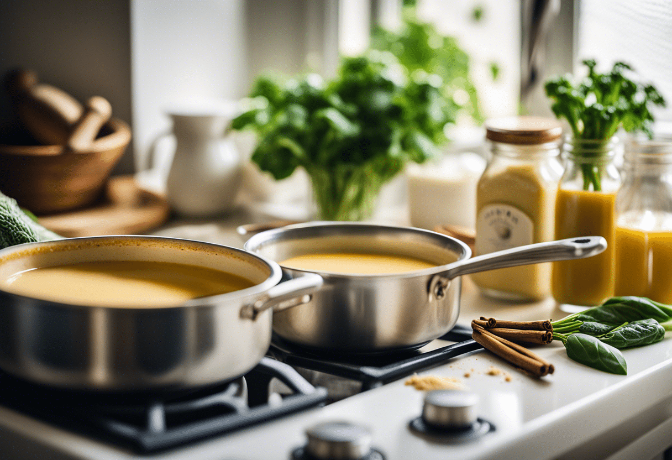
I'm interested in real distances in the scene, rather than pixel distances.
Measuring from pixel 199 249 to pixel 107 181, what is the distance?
1050 millimetres

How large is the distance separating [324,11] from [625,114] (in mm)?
1539

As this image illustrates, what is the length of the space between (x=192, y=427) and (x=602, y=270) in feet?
2.21

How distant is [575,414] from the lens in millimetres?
647

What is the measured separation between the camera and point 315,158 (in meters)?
1.51

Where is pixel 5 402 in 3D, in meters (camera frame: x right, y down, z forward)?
(-0.30, 0.16, 0.62)

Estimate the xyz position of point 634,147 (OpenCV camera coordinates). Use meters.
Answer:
(0.42, -0.12, 0.97)

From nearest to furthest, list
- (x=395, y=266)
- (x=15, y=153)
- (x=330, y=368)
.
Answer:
(x=330, y=368) < (x=395, y=266) < (x=15, y=153)

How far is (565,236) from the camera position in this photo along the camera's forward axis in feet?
3.27

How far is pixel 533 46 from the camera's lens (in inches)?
66.1

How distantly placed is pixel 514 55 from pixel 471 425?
1662 millimetres

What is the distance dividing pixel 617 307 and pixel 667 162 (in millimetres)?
227

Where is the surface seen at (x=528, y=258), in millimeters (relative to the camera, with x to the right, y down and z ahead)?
(206, 31, 742)

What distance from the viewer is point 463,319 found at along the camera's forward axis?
968 mm

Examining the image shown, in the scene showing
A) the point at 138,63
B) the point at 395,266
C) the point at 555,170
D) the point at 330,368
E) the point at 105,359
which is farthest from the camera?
the point at 138,63

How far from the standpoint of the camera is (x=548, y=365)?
72cm

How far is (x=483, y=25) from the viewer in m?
2.09

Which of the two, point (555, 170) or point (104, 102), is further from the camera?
point (104, 102)

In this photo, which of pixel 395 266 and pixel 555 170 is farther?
pixel 555 170

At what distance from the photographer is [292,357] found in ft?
2.46

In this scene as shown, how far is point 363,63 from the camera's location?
4.96 feet

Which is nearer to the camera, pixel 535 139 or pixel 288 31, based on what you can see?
pixel 535 139

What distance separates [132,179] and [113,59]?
32 cm
